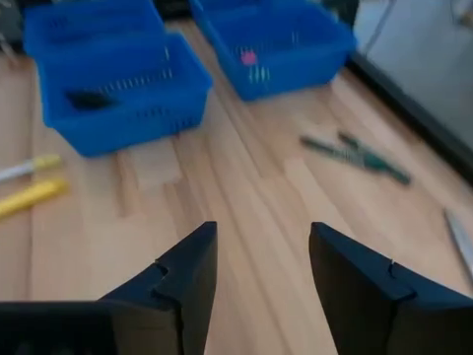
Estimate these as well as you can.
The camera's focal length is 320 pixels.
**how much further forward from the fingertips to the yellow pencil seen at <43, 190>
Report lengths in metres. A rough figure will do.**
0.17m.

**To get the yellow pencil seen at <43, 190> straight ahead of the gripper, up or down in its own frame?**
Down.

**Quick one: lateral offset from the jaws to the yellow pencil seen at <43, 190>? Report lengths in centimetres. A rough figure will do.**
18cm to the left.

